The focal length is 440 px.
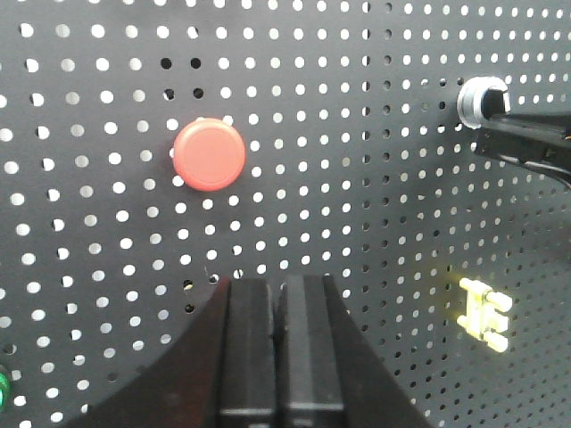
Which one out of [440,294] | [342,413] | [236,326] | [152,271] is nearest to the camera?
[342,413]

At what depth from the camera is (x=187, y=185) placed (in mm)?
240

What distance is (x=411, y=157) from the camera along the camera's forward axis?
0.313m

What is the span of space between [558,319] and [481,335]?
152 millimetres

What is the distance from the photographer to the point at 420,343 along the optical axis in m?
0.357

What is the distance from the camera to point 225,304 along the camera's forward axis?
97 mm

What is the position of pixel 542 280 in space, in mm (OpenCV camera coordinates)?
(244, 79, 406)

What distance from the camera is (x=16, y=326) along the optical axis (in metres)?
0.234

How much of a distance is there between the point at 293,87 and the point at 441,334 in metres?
0.241

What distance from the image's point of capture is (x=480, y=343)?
15.27 inches

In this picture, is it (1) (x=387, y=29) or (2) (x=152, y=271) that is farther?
(1) (x=387, y=29)

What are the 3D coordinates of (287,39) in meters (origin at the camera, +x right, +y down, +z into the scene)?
(0.007, -0.091, 0.259)

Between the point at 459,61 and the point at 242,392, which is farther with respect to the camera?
the point at 459,61

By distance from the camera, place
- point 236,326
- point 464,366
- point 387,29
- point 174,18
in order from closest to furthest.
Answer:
point 236,326, point 174,18, point 387,29, point 464,366

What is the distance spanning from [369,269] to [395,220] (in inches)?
1.58

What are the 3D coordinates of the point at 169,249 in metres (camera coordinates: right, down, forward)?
(-0.062, 0.032, 0.257)

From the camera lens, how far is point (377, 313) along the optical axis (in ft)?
1.085

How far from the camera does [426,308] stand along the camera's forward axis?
13.85 inches

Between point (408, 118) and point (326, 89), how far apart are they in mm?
68

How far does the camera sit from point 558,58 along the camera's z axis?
0.355m

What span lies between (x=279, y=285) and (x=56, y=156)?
155 millimetres

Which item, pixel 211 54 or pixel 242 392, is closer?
pixel 242 392
